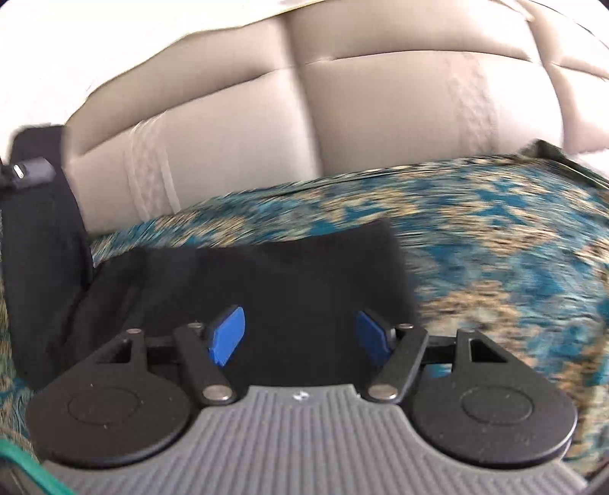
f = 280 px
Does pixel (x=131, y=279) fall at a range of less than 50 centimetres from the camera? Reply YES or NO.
YES.
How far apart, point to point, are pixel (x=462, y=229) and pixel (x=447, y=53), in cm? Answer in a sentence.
From pixel (x=462, y=229) to pixel (x=447, y=53) it is 43.6 centimetres.
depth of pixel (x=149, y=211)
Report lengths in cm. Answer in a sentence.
Looking through the camera, pixel (x=149, y=211) is about 54.0 centimetres away.
